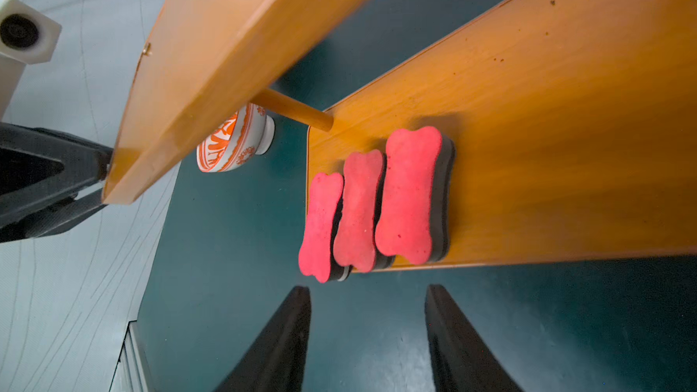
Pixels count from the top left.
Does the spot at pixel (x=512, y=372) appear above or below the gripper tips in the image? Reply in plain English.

The spot at pixel (x=512, y=372) appears below the gripper tips in the image.

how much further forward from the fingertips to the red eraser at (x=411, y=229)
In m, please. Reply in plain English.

Ignoring sideways offset, the red eraser at (x=411, y=229) is ahead of the fingertips along the gripper's pointing direction by 0.048 metres.

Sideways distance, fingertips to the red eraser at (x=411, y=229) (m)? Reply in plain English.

The lateral shift required before the jaws line up with the red eraser at (x=411, y=229) is 0.025 metres to the right.

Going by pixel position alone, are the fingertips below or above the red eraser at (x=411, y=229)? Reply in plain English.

In the 2D image, the fingertips are below the red eraser at (x=411, y=229).

